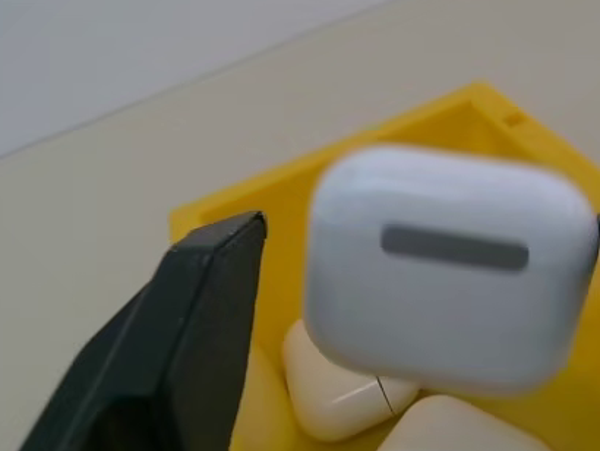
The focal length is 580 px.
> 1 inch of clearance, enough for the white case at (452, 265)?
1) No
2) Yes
1
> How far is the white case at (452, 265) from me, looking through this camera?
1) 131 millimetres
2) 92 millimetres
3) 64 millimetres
2
